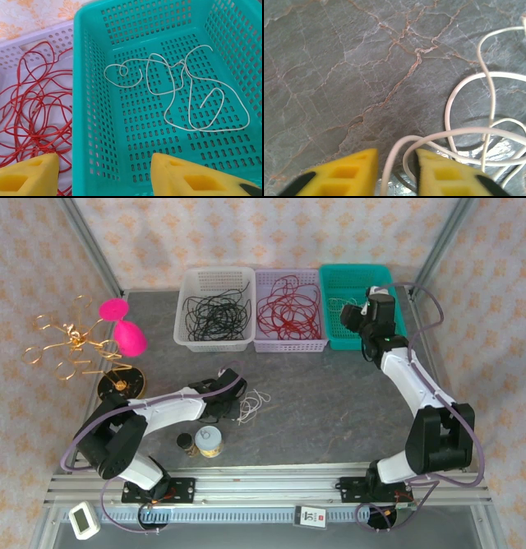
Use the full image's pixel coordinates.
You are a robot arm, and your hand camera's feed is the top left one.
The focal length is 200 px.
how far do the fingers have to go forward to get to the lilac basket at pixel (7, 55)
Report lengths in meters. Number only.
0.364
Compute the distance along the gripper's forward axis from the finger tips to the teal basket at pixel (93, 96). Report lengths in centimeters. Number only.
18.6
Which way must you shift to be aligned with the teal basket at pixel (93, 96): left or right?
left
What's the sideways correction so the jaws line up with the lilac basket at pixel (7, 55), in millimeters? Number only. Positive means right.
-222
